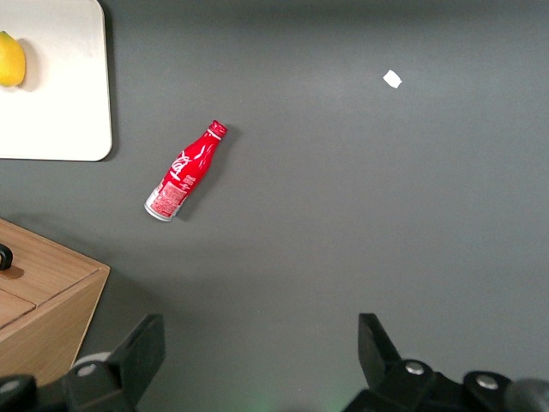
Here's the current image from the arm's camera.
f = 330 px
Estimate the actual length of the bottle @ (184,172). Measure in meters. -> Estimated 0.188 meters.
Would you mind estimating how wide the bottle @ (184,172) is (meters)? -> The bottle @ (184,172): about 0.053 meters.
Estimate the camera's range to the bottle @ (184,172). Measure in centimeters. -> Maybe 52.8 centimeters.
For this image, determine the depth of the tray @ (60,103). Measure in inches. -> Looks like 22.1 inches.
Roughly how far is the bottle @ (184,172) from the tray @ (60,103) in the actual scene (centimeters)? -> Somewhere around 25.7 centimeters.
